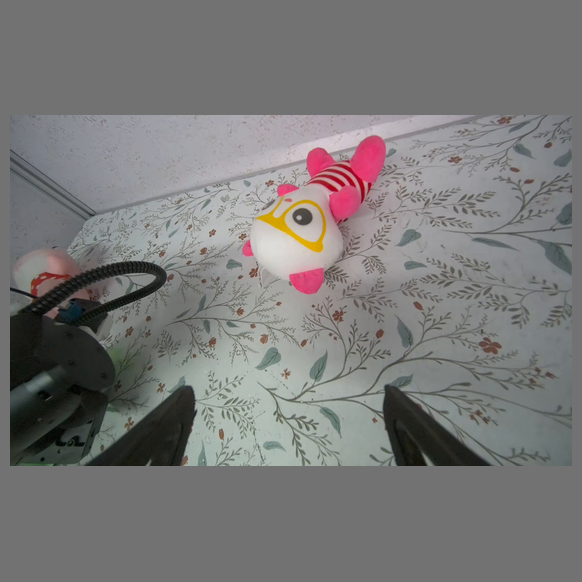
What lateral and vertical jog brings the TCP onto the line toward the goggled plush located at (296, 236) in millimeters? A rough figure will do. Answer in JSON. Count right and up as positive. {"right_mm": 9, "up_mm": 38}
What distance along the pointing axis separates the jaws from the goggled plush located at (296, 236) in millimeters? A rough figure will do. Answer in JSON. {"answer_mm": 144}
